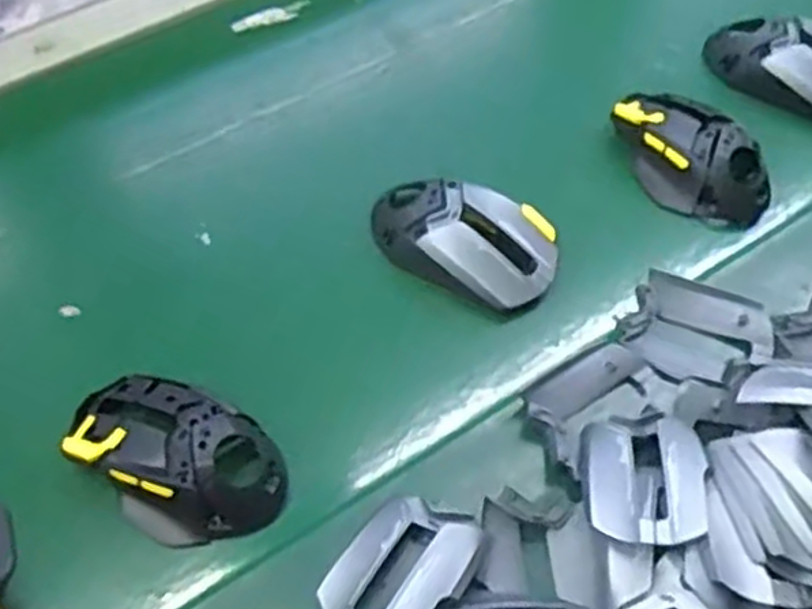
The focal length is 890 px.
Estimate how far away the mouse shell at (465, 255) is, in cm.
54.4
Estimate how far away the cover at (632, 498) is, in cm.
44.2
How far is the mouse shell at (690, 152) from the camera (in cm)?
58.4
